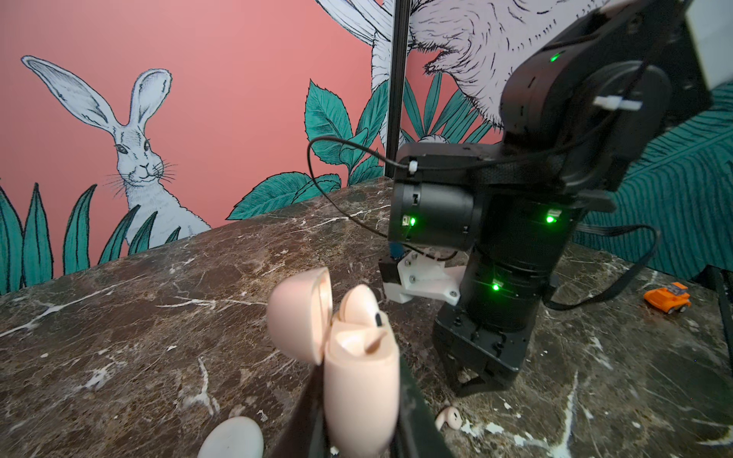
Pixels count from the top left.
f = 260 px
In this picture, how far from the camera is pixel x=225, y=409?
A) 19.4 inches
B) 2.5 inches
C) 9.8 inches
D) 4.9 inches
C)

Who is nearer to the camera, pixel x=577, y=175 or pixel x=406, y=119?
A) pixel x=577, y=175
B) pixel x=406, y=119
A)

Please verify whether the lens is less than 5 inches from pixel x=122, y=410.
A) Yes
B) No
B)

